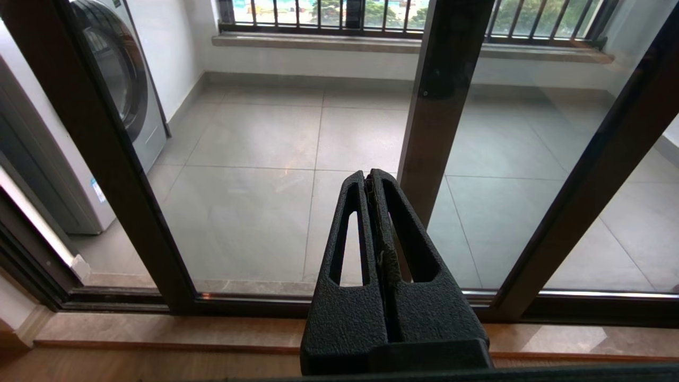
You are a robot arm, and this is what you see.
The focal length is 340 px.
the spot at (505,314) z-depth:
93.7 cm.
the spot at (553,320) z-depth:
96.0 cm.
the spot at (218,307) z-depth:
96.5 cm.
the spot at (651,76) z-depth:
46.7 cm.
